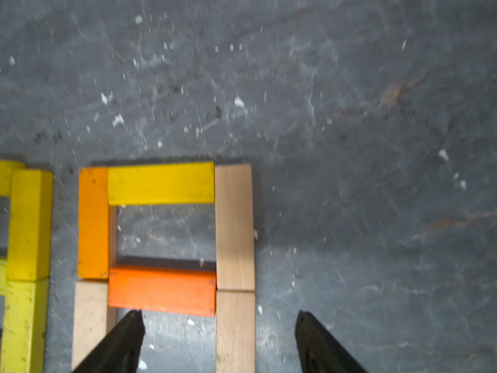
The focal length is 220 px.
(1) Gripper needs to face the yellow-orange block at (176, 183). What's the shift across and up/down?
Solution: left 3.9 centimetres, then up 1.8 centimetres
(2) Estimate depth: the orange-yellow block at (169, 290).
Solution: ~17.5 centimetres
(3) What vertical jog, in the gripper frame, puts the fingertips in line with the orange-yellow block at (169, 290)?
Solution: down 5.3 centimetres
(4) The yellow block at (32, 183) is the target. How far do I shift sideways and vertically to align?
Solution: left 17.0 centimetres, then up 1.1 centimetres
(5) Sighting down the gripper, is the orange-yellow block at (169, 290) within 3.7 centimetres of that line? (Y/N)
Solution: N
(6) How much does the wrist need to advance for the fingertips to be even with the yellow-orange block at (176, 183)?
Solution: ~10.0 centimetres
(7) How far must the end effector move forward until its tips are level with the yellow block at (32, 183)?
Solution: ~11.4 centimetres
